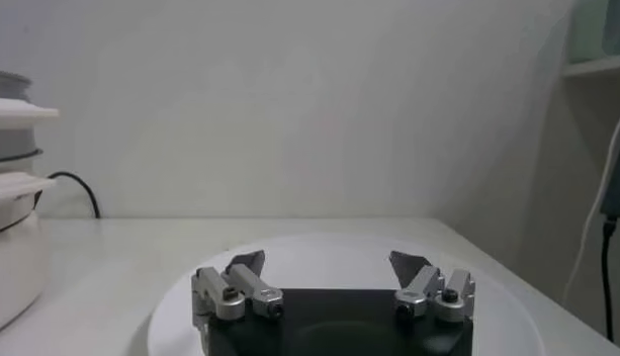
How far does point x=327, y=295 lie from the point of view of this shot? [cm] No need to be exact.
About 16 centimeters.
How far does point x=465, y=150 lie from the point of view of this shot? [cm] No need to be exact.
About 61 centimeters.
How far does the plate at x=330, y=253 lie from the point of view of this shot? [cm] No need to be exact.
About 43 centimeters.
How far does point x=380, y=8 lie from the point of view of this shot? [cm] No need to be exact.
About 55 centimeters.
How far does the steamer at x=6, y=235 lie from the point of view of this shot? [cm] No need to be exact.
About 29 centimeters.
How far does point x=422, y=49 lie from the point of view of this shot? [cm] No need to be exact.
About 57 centimeters.
